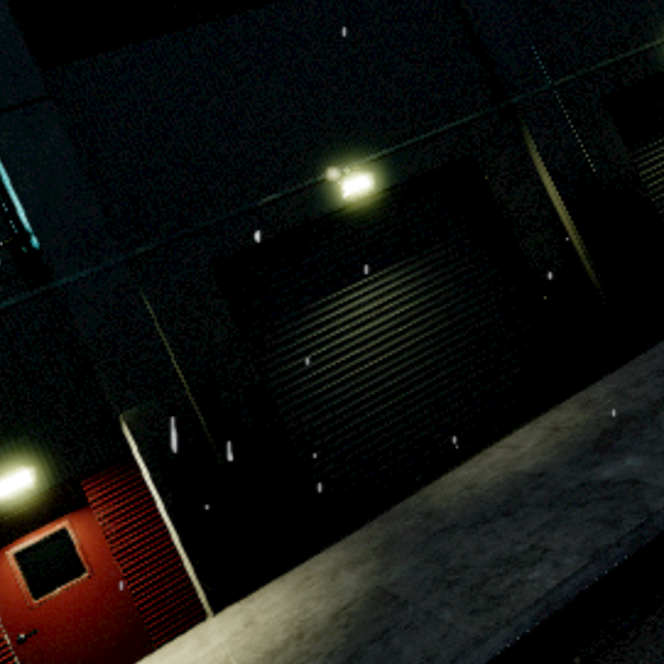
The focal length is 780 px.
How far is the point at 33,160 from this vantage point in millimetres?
10846

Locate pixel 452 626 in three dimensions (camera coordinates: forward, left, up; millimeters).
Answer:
(7247, -1081, -2583)

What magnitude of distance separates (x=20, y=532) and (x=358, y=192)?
267 inches

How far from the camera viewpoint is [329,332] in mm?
12398

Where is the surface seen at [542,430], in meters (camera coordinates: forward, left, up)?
(11.83, -3.17, -1.43)

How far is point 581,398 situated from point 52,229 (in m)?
8.35

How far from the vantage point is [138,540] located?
1096 cm

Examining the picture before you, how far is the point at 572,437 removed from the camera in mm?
10784

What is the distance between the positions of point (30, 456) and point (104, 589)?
2.00m

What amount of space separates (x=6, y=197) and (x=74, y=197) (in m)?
8.44

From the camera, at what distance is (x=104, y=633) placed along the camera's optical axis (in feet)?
35.6

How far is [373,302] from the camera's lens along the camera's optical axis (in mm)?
12669

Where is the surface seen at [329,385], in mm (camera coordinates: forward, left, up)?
(12312, 24, -790)

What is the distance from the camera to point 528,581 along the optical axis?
7324mm

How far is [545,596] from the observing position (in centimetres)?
684

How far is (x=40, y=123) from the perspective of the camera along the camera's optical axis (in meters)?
10.9

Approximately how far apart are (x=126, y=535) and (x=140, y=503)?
1.42 ft
